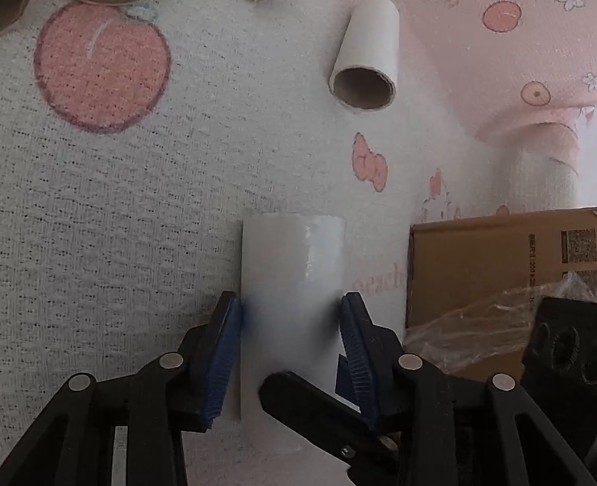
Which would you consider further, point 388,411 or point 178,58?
point 178,58

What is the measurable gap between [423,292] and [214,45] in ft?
0.878

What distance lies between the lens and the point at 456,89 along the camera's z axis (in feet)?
1.377

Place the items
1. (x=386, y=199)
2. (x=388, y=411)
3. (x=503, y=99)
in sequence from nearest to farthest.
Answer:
(x=388, y=411)
(x=386, y=199)
(x=503, y=99)

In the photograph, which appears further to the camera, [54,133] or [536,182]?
[536,182]

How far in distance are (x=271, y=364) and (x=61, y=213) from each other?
0.094m

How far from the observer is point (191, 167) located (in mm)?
120

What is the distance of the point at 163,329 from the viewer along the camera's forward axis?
0.111 meters

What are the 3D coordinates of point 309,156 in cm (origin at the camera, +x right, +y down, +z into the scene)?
(0.7, -4.9, 17.9)

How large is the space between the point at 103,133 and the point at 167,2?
68mm

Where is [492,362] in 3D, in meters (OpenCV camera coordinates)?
(0.171, 0.110, 0.233)

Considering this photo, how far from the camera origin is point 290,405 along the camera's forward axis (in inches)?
4.48

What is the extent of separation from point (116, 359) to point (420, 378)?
3.83 inches

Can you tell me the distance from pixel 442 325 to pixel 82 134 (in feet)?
0.982

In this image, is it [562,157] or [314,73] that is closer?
[314,73]

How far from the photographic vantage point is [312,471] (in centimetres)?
18.3

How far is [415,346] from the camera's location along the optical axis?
285mm

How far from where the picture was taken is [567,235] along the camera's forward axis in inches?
8.04

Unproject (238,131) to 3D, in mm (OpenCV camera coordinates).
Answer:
(-27, -50, 138)

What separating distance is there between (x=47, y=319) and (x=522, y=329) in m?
0.310

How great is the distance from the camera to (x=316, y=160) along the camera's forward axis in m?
0.184

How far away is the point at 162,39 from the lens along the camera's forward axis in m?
0.103

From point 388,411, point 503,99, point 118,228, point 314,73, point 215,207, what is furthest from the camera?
point 503,99
